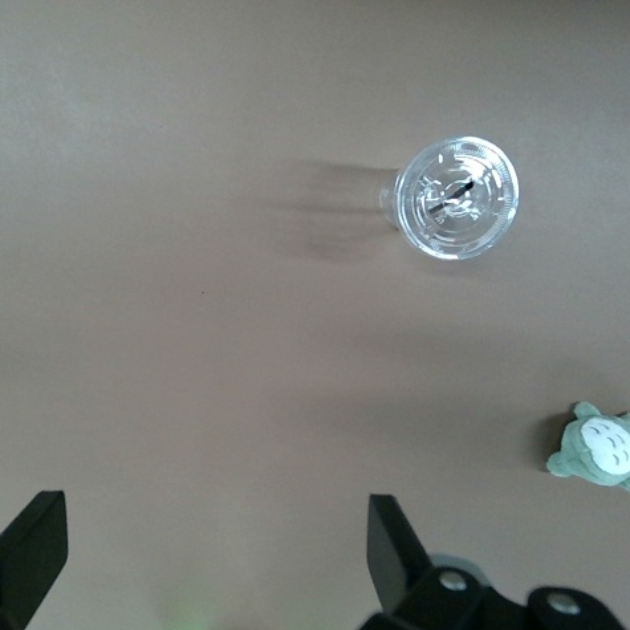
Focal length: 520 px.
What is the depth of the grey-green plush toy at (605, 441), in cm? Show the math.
Physical size ~ 7.5 cm
Opposite edges: (596, 483), (611, 417)
Size in pixels = sqrt((611 - 596)**2 + (483 - 417)**2) = 68 px
Depth = focal length * physical size / size in pixels = 520 * 7.5 / 68 = 57.4 cm
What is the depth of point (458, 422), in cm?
61.2
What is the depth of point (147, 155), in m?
0.540
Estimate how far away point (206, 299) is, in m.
0.576
